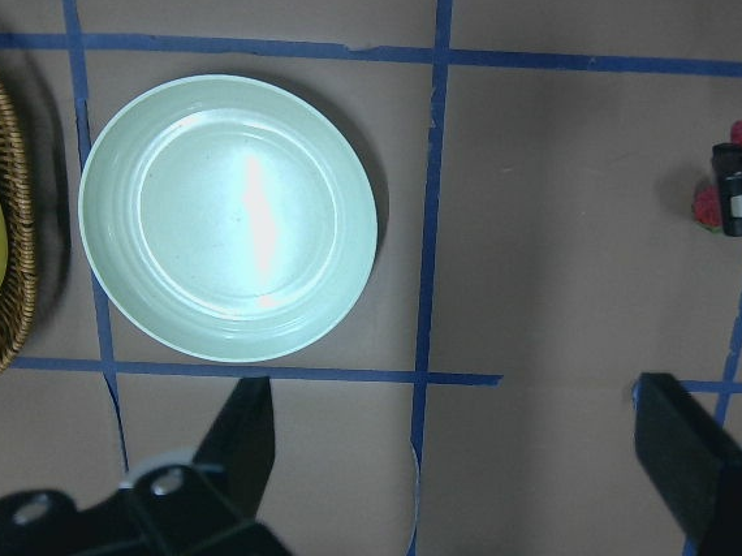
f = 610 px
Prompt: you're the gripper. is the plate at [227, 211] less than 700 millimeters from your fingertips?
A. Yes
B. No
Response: A.

